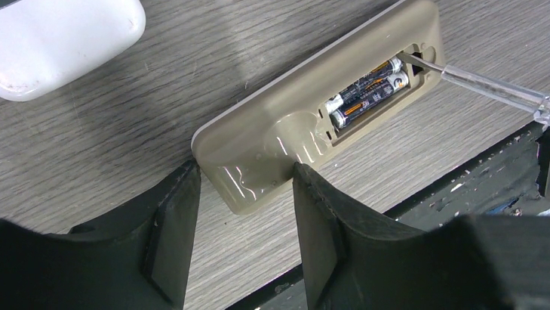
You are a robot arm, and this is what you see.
Operator: Robot, how far forward along the tool axis is the battery located at (379, 92) from your fingertips?
Robot: That'd be 1.2 inches.
Operator: How far to the left or right of where the gripper is pointing is the battery located at (379, 92)?
Robot: 2.5 inches right, approximately.
Operator: which way to nudge the arm for the white remote, left or right
Robot: From what I can see, left.
Operator: Give the along-axis distance from the fingertip plane to the white remote.
Robot: 0.2 inches in the pointing direction.
